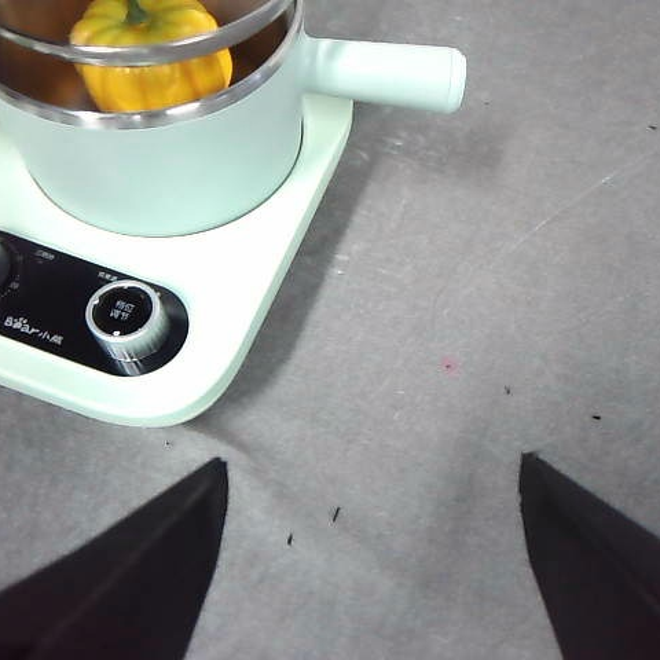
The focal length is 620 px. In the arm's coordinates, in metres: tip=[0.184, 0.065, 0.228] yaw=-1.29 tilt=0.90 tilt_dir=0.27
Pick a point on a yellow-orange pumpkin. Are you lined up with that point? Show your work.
Yellow-orange pumpkin: pixel (154, 88)
Going straight down, the gripper lands at: (359, 606)
Error right in the picture ≈ -0.110 m
Error up in the picture ≈ 0.231 m
Picture right, in the arm's axes = (cos(yaw), sin(yaw)) = (cos(-1.29), sin(-1.29)) = (0.277, -0.961)
Picture up, in the arm's axes = (-sin(yaw), cos(yaw)) = (0.961, 0.277)
Move = error right * picture right + error up * picture up = -0.110 * (0.277, -0.961) + 0.231 * (0.961, 0.277) = (0.192, 0.170) m
New position = tip + move = (0.184, 0.065) + (0.192, 0.170) = (0.376, 0.235) m
Distance to move = sqrt(0.192^2 + 0.170^2) = 0.256 m
Lined up (within 0.02 m)? 0.256 >= 0.02, so no
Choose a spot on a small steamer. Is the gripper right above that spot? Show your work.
Small steamer: pixel (153, 153)
Going straight down, the gripper lands at: (359, 606)
Error right in the picture ≈ -0.095 m
Error up in the picture ≈ 0.167 m
Picture right, in the arm's axes = (cos(yaw), sin(yaw)) = (cos(-1.29), sin(-1.29)) = (0.277, -0.961)
Picture up, in the arm's axes = (-sin(yaw), cos(yaw)) = (0.961, 0.277)
Move = error right * picture right + error up * picture up = -0.095 * (0.277, -0.961) + 0.167 * (0.961, 0.277) = (0.134, 0.138) m
New position = tip + move = (0.184, 0.065) + (0.134, 0.138) = (0.318, 0.203) m
Distance to move = sqrt(0.134^2 + 0.138^2) = 0.192 m
Lined up (within 0.02 m)? 0.192 >= 0.02, so no
